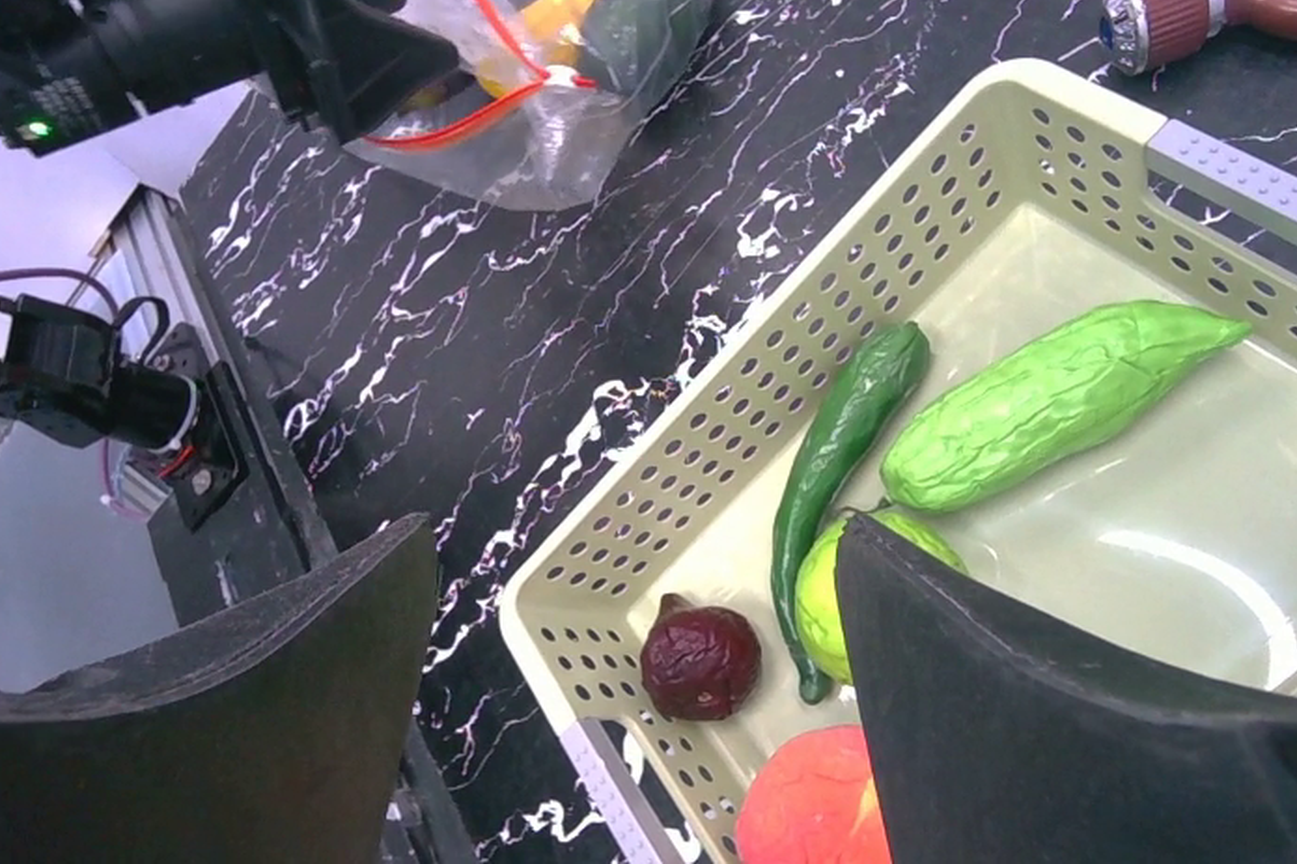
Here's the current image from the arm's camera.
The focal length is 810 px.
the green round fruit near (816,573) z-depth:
29.4 cm.
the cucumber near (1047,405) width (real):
4.3 cm.
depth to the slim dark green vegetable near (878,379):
33.4 cm.
